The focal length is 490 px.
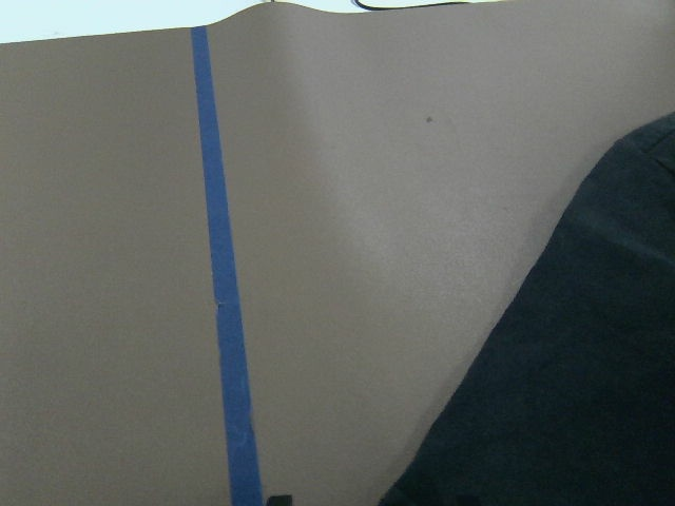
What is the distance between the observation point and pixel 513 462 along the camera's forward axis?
171 mm

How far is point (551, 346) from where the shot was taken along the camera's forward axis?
19.7cm

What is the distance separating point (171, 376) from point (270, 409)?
0.131ft

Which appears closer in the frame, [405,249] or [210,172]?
[405,249]

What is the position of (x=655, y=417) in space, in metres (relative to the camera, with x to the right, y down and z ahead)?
(0.118, 0.060, 0.181)

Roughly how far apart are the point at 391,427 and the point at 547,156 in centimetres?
17.1

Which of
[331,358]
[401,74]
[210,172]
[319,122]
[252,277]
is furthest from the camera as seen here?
[401,74]

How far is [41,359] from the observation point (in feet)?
0.614

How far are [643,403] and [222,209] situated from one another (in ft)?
0.635

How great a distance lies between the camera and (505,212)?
23.9cm

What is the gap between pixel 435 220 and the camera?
23.5 centimetres

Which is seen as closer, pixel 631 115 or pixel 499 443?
pixel 499 443

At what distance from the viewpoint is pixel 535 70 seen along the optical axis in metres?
0.307

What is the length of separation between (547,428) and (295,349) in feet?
0.321

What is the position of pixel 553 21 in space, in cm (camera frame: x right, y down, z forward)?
(15.0, -16.4, 34.2)

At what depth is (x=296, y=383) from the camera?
0.609ft

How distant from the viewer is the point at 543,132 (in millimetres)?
274

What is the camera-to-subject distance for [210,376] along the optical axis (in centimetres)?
18.6

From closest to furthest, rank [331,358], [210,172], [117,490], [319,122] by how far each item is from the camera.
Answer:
1. [117,490]
2. [331,358]
3. [210,172]
4. [319,122]

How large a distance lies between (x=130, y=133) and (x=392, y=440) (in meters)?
0.204

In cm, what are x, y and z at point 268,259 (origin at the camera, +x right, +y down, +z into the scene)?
(-3.1, 0.2, 21.8)

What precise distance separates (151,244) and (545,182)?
0.642ft

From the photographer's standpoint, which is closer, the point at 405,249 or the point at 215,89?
the point at 405,249
